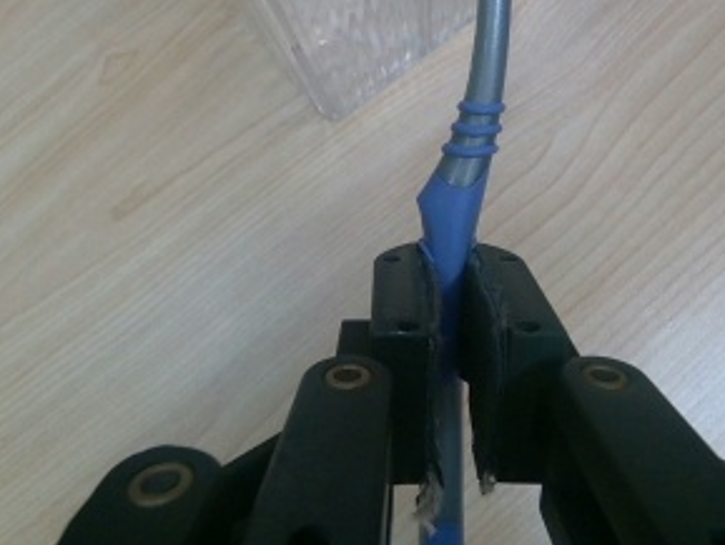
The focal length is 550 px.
Q1. Camera-to-metal utensil located at (472,136) range? Answer in millimeters. Roughly is fine.
A1. 90mm

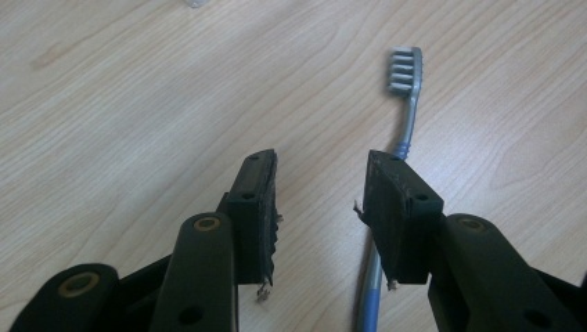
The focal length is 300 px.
Q2. Camera-to-toothbrush located at (409,118) range? Answer in millimeters. Roughly is fine.
A2. 168mm

